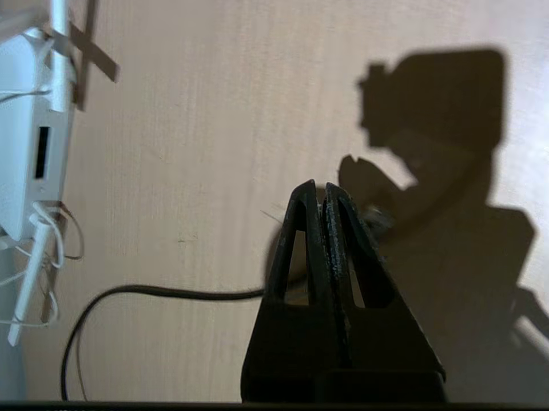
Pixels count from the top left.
Is the separation between the point at x=526, y=133 and the camera under 60 millimeters? (yes/no)
no
Is the separation between the point at x=188, y=357 and the camera under 170 millimeters? (yes/no)
no
Is the separation between the point at x=453, y=115 and the camera under 69 millimeters? (yes/no)
no
Is the separation between the point at x=219, y=71 and the camera under 400 millimeters? (yes/no)
yes
Is the separation between the point at x=133, y=244 and the camera under 700 millimeters? (yes/no)
yes
Is the separation between the point at x=128, y=229 and the camera under 130 millimeters? (yes/no)
no
Estimate the distance from the camera to the point at x=497, y=23.
143 millimeters
The point at x=128, y=229 and the point at x=219, y=71: distance?
169 millimeters
